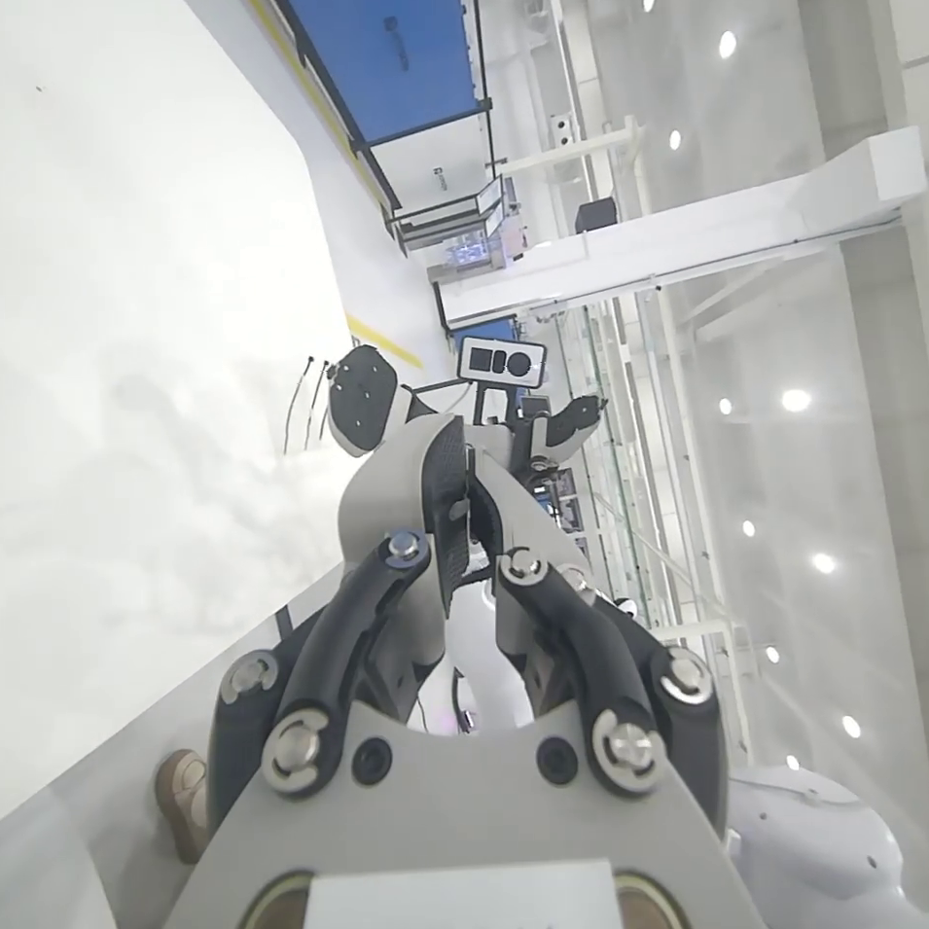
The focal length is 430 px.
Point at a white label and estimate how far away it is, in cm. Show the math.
Location: (552, 896)
Edge pixels: (309, 896), (615, 896)
Span in pixels = 615 - 309 = 306 px
True span: about 3.6 cm
Distance = focal length * true span / span in pixels = 430 * 3.6 / 306 = 5.1 cm
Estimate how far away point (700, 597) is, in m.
5.291
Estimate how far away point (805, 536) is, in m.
3.969
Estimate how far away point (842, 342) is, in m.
3.332
